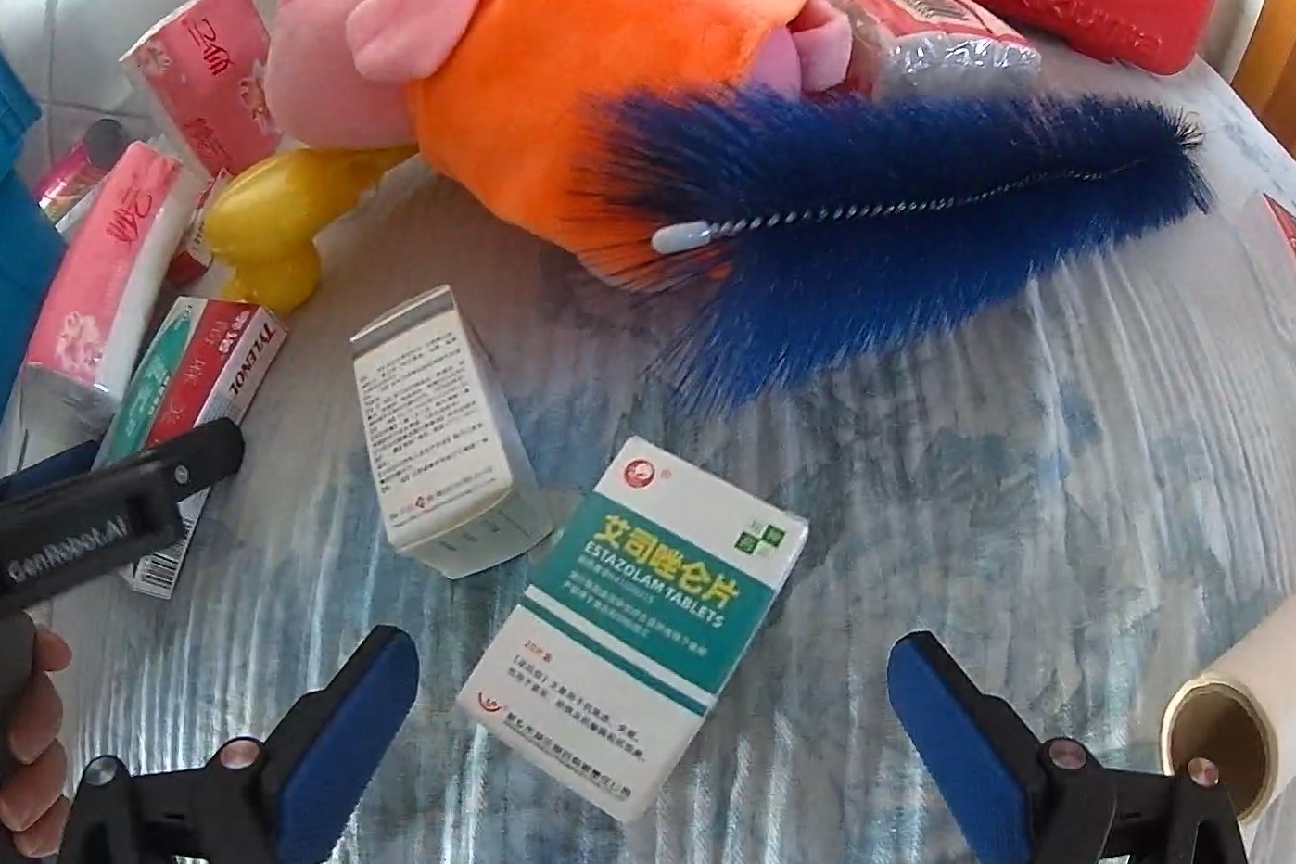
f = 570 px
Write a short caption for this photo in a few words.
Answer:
Open gripper above a cluttered table of household items
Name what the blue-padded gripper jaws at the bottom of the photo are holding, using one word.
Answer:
Nothing
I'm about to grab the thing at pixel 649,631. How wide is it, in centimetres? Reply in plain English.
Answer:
From the image, the width of the thing at pixel 649,631 is estimated at 3.7 cm.
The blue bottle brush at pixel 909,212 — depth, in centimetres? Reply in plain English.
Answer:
The blue bottle brush at pixel 909,212 is at a depth of 12.1 cm.
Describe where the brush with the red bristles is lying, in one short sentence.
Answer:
The brush's bristles are blue, not red, and it lies at the upper right, partly in front of the orange plush.
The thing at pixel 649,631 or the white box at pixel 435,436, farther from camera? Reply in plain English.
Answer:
For the thing at pixel 649,631 versus the white box at pixel 435,436, the deeper object is the white box.
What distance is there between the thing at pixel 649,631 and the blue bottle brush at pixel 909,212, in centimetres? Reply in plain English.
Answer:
Straight-line distance, the thing at pixel 649,631 to the blue bottle brush at pixel 909,212: 11.5 cm.
